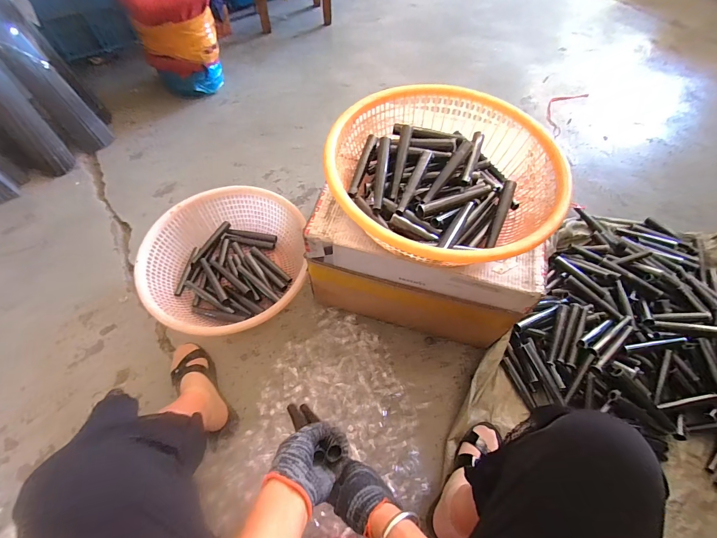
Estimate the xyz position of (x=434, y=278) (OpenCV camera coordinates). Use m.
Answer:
(0.143, 0.017, 0.625)

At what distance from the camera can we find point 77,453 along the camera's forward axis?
32.5cm

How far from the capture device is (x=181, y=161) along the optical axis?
108.4cm

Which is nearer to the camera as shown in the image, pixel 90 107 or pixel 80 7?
pixel 90 107

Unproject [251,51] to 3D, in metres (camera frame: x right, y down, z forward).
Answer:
(-0.464, -0.940, 1.429)

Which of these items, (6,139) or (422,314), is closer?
(422,314)

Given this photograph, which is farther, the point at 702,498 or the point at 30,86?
the point at 30,86

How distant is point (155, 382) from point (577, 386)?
97.1cm

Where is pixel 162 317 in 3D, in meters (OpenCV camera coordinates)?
(-0.418, 0.104, 0.704)

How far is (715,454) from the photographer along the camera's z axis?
27.39 inches

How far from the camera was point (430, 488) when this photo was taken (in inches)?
26.16

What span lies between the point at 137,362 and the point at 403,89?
84.8 cm

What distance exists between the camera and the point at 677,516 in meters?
0.656

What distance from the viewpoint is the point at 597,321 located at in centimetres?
80.1

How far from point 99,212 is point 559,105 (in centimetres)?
165.7

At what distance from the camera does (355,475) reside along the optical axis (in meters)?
0.448

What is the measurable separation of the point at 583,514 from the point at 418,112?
680 mm

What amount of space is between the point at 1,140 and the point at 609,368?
1748 mm

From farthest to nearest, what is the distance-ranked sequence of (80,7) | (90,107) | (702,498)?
1. (80,7)
2. (90,107)
3. (702,498)

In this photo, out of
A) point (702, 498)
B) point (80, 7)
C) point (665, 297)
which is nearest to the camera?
point (702, 498)

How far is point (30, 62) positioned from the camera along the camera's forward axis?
928mm

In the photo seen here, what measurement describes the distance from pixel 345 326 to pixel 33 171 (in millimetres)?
1091

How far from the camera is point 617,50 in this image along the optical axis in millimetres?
1427
